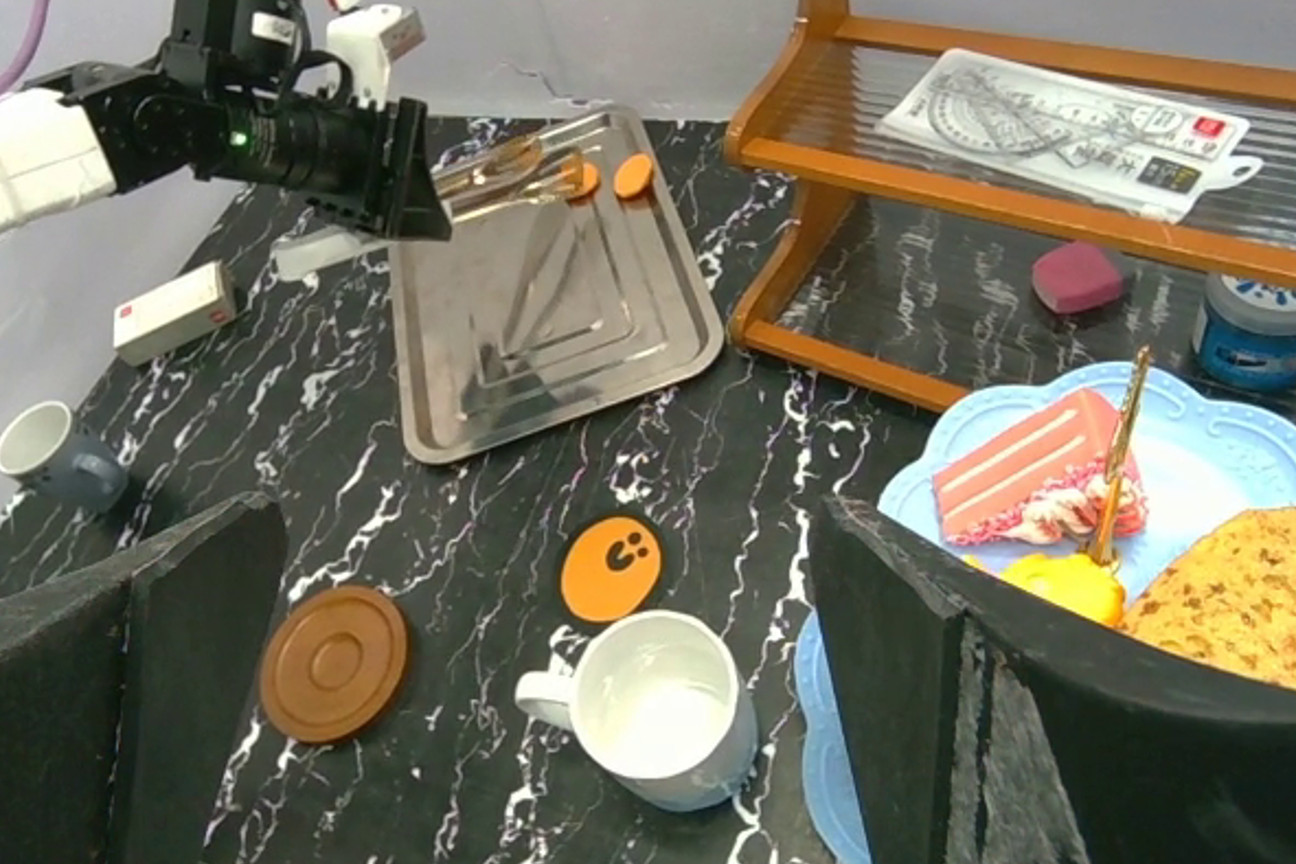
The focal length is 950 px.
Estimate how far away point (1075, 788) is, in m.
0.070
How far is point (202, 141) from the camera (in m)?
0.552
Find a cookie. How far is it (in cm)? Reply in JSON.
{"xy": [1270, 601], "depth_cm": 29.1}
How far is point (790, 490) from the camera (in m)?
0.628
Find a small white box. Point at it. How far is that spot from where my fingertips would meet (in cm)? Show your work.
Where the fingertips would meet: pixel (539, 515), depth ≈ 14.9 cm
Small white box: pixel (174, 312), depth ≈ 88.6 cm
Forward = object depth − fingertip depth = 88.6 − 14.9 = 73.7 cm
Right of the fingertips ≈ -38.0 cm
Down from the fingertips ≈ -10.2 cm
Total distance = √(forward² + right² + down²) = √(73.7² + (-38.0)² + (-10.2)²) = 83.5 cm
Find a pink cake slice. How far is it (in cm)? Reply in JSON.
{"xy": [1029, 463], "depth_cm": 34.2}
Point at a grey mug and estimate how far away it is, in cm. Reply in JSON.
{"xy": [53, 455], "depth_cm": 74.0}
